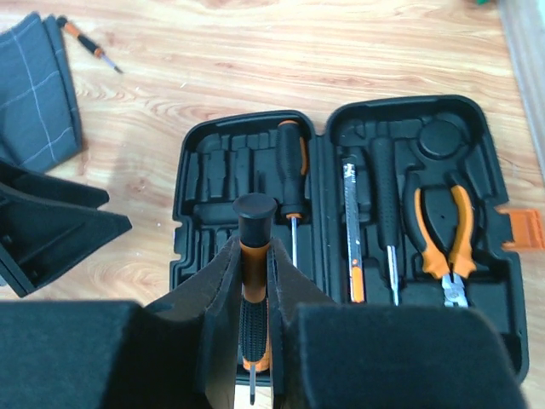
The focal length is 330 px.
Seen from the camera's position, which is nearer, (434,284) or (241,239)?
(241,239)

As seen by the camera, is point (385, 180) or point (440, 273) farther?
point (385, 180)

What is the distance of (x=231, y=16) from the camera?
417 mm

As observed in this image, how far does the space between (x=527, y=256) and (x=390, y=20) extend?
278mm

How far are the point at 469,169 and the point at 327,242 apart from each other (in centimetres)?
13.9

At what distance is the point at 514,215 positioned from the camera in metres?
0.28

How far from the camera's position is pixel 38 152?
42.3 centimetres

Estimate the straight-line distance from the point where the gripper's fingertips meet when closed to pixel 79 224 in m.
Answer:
0.16

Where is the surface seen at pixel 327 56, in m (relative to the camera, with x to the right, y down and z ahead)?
(0.065, -0.165, 0.375)

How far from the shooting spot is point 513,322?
25.5cm

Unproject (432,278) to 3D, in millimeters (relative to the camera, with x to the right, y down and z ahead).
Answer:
(139, 65, 281)

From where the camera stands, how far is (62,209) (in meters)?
0.23

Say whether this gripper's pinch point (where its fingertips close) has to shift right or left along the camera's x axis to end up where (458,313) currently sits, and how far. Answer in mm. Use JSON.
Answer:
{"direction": "right", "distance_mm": 26}

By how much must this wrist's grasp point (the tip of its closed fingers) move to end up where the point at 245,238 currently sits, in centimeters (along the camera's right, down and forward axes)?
(-0.3, -0.6, -2.6)

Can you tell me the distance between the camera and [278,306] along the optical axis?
7.5 centimetres

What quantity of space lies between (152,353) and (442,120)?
1.101 feet

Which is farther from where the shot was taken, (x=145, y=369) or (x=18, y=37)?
(x=18, y=37)

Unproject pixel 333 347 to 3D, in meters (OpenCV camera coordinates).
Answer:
(0.006, 0.014, 0.031)

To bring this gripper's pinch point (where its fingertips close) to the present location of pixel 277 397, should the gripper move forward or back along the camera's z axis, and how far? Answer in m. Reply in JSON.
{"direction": "back", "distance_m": 0.074}

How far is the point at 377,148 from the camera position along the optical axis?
1.051 ft

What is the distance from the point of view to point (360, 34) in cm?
37.2

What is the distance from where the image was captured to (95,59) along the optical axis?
0.45 meters

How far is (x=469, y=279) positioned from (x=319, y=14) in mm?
327

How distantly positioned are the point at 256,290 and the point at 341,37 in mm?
339

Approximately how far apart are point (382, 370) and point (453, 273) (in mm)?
289

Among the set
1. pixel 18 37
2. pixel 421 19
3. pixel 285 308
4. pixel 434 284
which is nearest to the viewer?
pixel 285 308

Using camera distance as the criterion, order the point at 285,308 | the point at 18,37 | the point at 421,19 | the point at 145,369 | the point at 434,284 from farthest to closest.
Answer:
the point at 18,37 → the point at 421,19 → the point at 434,284 → the point at 285,308 → the point at 145,369
